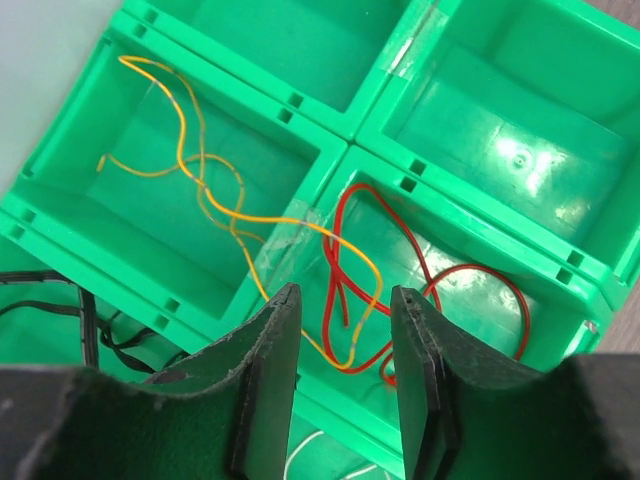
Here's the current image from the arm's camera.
1. What's farther from the viewpoint: the spot at column 362, row 412 or the spot at column 215, row 293?
the spot at column 215, row 293
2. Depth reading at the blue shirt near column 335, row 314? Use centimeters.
not found
3. is there a bin divider here
Yes or no?
yes
4. Roughly how far is the spot at column 563, row 337 from the spot at column 434, row 119 in the actual scene? Use centimeters.
16.0 centimetres
